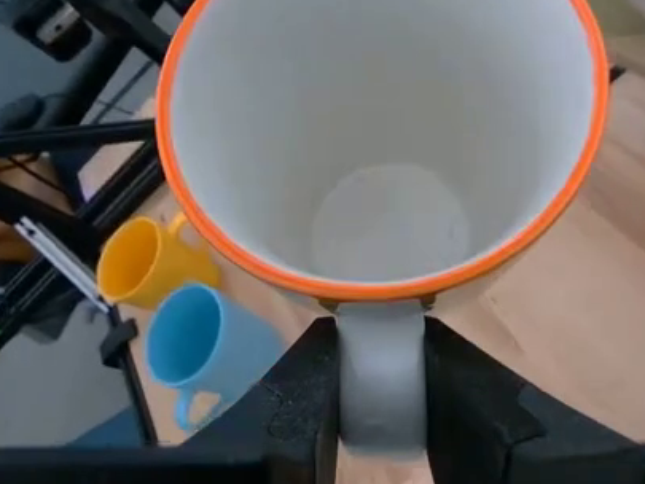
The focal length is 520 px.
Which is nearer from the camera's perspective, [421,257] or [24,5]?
[421,257]

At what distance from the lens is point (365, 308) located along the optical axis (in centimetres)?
9.9

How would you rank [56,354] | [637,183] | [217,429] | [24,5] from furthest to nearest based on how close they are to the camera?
1. [56,354]
2. [637,183]
3. [24,5]
4. [217,429]

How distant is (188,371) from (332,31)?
0.389 metres

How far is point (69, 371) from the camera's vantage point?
191.9 cm

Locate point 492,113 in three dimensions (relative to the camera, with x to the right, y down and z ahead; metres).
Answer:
(0.042, -0.031, 0.125)

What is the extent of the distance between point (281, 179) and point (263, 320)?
14.14 inches

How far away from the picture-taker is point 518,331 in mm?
383

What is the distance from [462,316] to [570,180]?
337 mm

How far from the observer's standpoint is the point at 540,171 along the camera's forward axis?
0.352 ft

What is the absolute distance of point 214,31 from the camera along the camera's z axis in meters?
0.111

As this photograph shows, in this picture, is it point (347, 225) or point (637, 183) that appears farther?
point (637, 183)

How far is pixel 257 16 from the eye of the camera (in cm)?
11.6

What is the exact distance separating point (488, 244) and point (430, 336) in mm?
46

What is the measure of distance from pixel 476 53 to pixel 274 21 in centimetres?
4.8

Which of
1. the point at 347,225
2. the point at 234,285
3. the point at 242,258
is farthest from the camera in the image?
the point at 234,285

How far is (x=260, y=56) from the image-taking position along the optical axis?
12.1 cm

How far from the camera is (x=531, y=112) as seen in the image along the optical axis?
11.3cm

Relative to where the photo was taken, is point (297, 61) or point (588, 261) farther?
point (588, 261)

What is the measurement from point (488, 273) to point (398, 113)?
0.233 ft

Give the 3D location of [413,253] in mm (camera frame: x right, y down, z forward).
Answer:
(26, 3, 146)

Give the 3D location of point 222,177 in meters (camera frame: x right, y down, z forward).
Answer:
(-0.022, -0.014, 0.113)

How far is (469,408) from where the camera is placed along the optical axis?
0.072 metres
